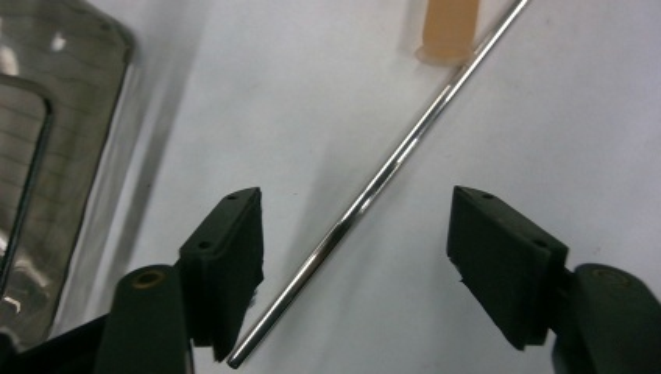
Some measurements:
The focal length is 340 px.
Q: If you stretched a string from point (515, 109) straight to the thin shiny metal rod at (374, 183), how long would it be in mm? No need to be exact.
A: 61 mm.
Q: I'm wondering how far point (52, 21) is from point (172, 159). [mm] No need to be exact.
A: 59 mm.
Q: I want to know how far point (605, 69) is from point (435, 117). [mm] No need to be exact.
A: 65 mm.
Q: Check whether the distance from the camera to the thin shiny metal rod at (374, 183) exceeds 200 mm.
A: No.
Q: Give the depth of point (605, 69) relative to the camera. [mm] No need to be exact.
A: 126 mm.
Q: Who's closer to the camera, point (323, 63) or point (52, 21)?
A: Point (52, 21).
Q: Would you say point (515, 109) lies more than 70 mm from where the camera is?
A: Yes.
